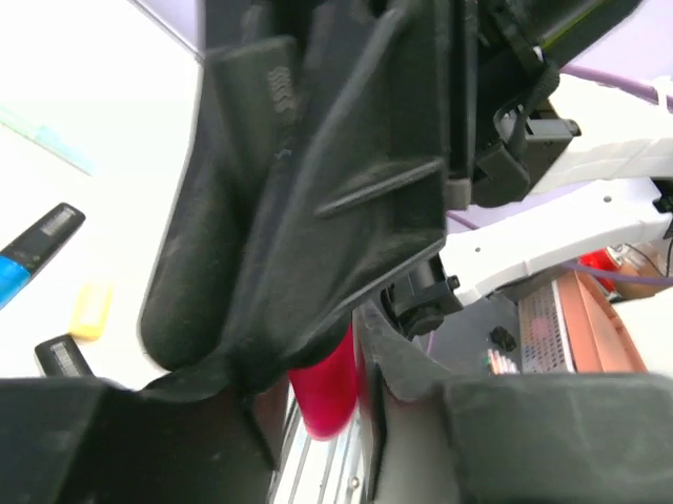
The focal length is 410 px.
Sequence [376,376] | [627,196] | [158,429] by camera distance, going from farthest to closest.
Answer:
[627,196] → [376,376] → [158,429]

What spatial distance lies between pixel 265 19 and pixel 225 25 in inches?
0.40

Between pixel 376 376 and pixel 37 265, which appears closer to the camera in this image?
pixel 376 376

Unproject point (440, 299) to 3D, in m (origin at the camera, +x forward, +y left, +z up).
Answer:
(0.402, -0.098, -0.041)

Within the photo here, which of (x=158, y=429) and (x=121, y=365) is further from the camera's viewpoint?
(x=121, y=365)

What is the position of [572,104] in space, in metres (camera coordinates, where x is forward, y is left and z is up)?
(0.248, -0.142, 0.093)

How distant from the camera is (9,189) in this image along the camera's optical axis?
33.5 cm

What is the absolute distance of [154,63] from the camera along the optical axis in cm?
52.2

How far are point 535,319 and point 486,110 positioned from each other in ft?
2.20

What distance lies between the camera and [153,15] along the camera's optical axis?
22.96 inches

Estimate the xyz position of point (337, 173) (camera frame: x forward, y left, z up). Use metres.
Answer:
(0.087, 0.001, 0.018)

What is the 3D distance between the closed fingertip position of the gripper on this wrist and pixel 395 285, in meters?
0.28

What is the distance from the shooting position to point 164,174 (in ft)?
1.46

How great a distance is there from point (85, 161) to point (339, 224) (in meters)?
0.39

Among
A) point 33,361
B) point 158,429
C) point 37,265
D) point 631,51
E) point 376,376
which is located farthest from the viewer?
point 631,51

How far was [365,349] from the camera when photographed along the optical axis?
0.09 meters

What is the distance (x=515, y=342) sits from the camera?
761 millimetres

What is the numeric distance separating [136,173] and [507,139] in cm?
36.5

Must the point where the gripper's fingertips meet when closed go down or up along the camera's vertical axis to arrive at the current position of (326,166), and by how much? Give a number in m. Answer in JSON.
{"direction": "up", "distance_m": 0.035}

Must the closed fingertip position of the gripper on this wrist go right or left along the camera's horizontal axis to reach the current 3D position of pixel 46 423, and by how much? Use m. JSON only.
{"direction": "left", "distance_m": 0.017}

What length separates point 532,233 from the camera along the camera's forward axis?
1.262ft

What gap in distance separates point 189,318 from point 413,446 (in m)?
0.05

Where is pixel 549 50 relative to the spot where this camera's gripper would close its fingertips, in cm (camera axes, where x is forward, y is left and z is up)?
(3.1, -9.9, 10.8)

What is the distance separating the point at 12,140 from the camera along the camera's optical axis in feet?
1.17

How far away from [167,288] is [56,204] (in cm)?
35.1

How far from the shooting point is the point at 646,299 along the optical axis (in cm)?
155.3

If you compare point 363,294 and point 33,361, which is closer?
point 363,294
